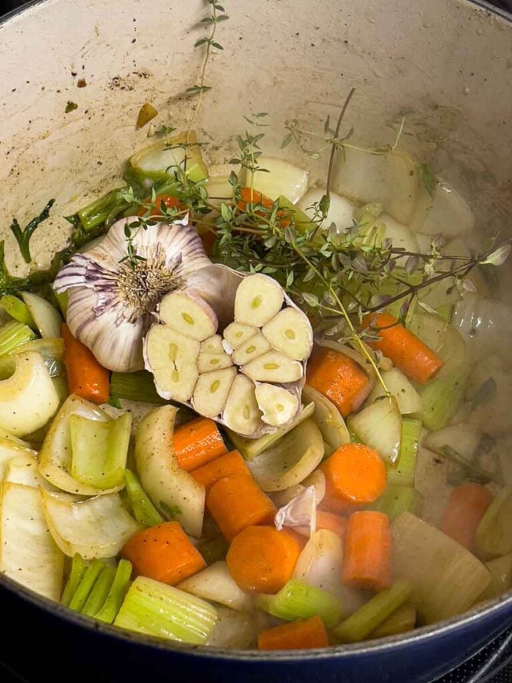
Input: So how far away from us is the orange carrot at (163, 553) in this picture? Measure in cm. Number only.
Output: 37.8
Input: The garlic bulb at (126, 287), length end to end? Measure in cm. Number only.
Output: 5.5
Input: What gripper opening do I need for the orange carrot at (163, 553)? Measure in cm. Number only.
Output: 1.9
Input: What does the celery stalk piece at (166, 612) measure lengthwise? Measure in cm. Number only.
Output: 2.8
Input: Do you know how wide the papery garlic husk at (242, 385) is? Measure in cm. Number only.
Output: 5.5
